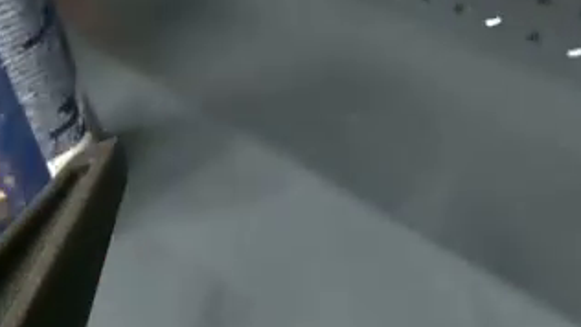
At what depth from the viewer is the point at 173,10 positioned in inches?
16.05

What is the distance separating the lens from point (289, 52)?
36.9 cm

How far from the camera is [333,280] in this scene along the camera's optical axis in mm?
256

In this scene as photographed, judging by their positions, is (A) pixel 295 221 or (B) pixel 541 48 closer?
(A) pixel 295 221

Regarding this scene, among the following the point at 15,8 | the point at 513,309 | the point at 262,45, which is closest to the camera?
the point at 15,8

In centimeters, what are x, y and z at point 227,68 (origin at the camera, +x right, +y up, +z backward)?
(-3.7, 5.6, -36.0)

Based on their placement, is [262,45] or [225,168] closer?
[225,168]

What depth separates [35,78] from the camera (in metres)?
0.22

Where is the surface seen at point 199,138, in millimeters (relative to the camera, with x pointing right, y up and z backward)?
(-47, 13, -319)

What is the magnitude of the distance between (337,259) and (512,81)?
16.0cm

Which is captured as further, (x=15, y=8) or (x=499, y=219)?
(x=499, y=219)

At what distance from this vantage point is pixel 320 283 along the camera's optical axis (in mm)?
255

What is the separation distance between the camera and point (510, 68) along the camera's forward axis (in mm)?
350

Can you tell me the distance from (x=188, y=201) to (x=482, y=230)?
0.454ft

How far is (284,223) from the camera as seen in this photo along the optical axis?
0.28 m

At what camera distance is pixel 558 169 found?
0.29 meters

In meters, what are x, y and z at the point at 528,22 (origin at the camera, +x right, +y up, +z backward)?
(0.138, 0.081, -0.341)

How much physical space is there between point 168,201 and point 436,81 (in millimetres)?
166

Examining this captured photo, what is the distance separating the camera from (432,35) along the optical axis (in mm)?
375

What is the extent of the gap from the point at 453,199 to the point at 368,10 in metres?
0.17

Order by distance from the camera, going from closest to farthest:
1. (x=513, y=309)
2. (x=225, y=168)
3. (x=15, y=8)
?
1. (x=15, y=8)
2. (x=513, y=309)
3. (x=225, y=168)

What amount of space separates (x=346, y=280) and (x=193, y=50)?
18.8 centimetres

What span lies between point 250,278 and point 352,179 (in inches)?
2.88
